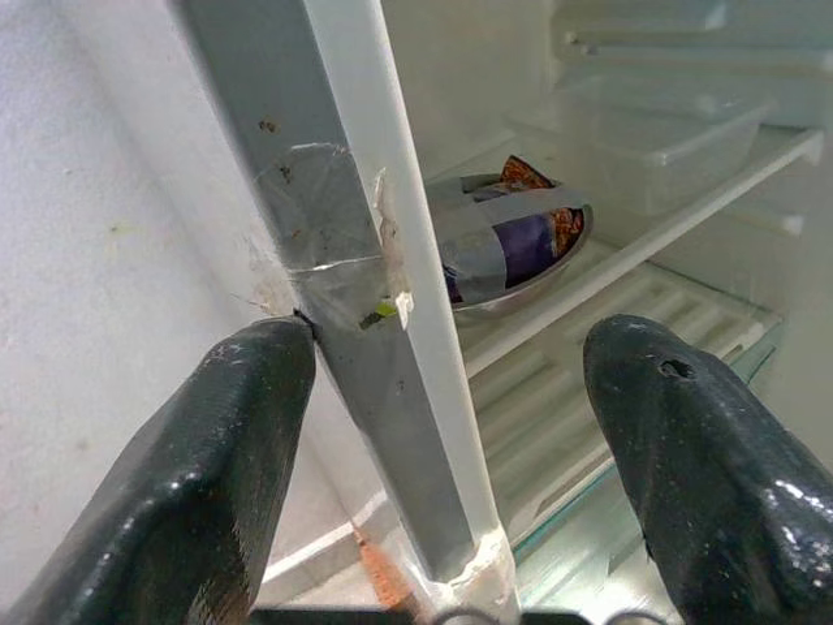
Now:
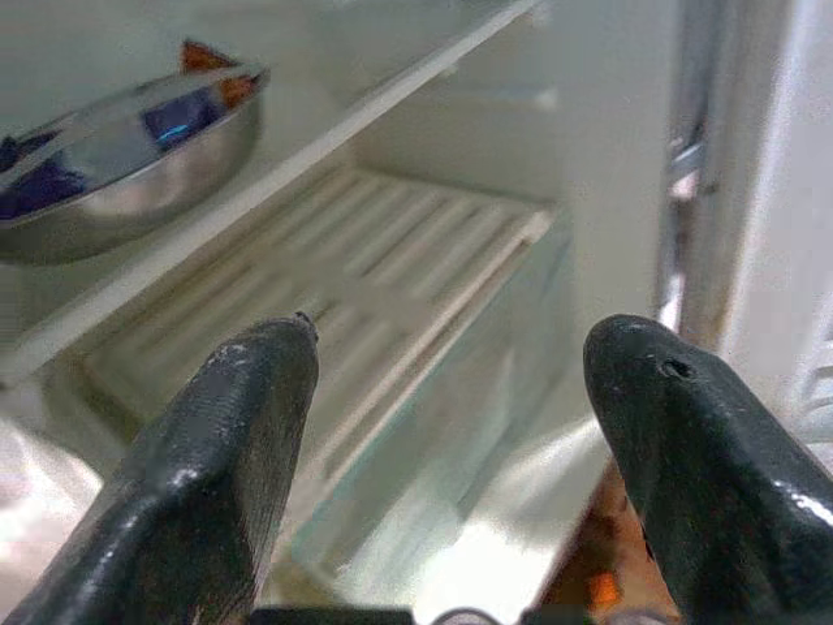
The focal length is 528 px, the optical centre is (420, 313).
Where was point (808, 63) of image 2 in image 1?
out of view
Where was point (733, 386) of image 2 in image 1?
on the gripper
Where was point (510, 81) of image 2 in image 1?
[758, 200]
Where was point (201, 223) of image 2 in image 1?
[533, 322]
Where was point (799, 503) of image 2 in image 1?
on the gripper
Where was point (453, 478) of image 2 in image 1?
[617, 534]
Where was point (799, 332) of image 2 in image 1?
out of view
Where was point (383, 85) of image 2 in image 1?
[670, 219]
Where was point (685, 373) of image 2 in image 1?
on the gripper
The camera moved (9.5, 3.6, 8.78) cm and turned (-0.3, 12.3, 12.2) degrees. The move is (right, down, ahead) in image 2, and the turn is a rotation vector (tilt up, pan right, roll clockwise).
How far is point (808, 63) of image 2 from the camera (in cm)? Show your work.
Match in image 1: out of view, so can't triangulate
Depth ≈ 30.5 cm
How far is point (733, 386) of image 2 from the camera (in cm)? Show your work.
Match in image 1: it moves with the camera, so can't triangulate
Depth ≈ 6.8 cm
